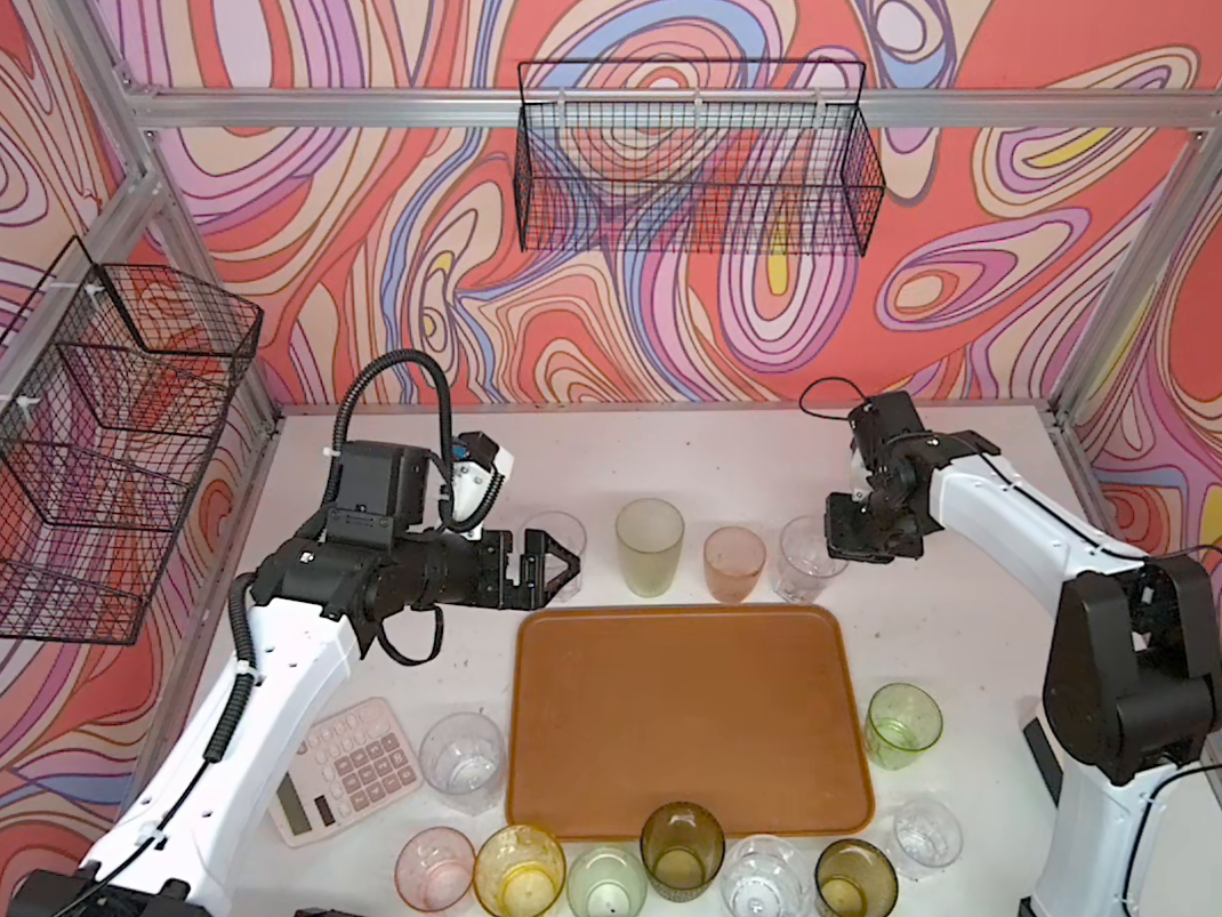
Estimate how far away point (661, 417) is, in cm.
125.9
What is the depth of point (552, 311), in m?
1.14
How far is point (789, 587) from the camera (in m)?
1.00
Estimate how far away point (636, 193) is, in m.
1.02
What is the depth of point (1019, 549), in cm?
61.5
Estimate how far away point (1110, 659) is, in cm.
52.5
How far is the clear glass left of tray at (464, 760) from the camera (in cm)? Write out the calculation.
Actual size ≈ 9.7 cm
Edge pixels: (432, 793), (497, 728)
Size in the image = √((497 − 432)² + (793 − 728)²) = 92 px
Focal length ≈ 840 px
Distance from the camera = focal length × actual size ÷ size in the image = 840 × 9.7 ÷ 92 = 88.6 cm
